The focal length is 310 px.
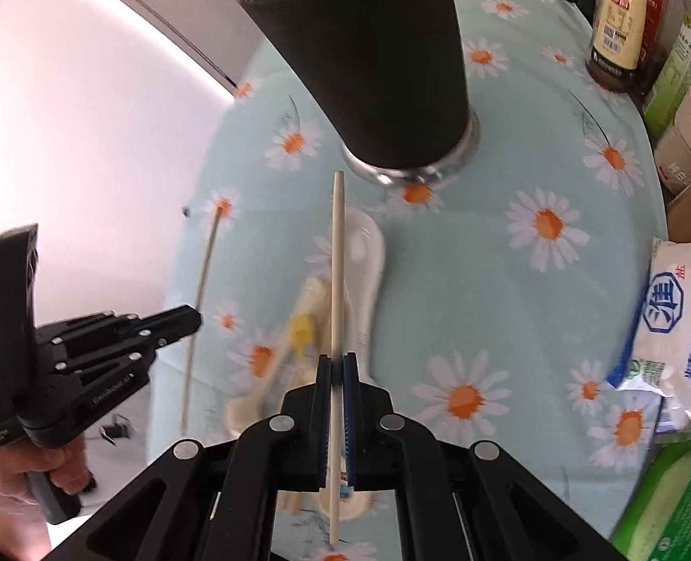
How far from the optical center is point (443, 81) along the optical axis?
0.139 meters

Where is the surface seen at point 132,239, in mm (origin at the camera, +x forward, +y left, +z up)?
(1198, 1014, 205)

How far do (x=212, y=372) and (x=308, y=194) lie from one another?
182 mm

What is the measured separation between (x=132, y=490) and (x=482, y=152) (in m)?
0.268

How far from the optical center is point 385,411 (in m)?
0.086

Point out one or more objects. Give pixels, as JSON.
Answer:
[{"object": "green packet", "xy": [677, 501]}, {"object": "salt bag", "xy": [687, 337]}]

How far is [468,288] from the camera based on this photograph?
0.193 meters

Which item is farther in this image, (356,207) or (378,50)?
(356,207)

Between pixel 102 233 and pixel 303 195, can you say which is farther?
pixel 102 233

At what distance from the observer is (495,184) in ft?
0.650

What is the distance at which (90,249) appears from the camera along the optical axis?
3.258ft

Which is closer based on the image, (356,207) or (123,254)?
(356,207)

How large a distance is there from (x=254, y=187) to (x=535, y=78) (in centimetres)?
29.6

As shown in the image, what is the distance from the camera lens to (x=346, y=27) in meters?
0.098

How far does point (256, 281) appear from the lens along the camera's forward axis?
0.255 metres

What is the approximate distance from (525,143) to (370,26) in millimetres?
163

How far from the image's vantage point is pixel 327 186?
0.249 meters

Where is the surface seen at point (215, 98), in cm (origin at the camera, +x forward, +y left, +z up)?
(142.2, 73.8, 105.9)
